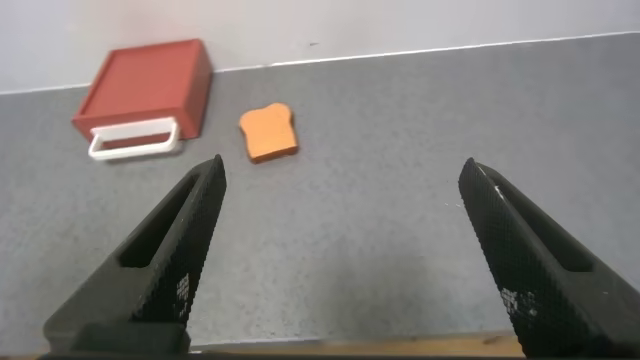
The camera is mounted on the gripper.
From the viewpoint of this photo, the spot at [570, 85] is 0.59m away.
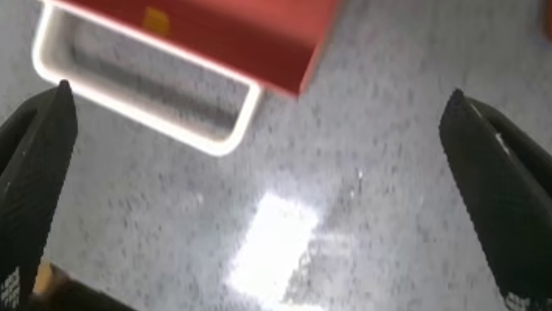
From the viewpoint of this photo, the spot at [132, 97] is 0.34m away.
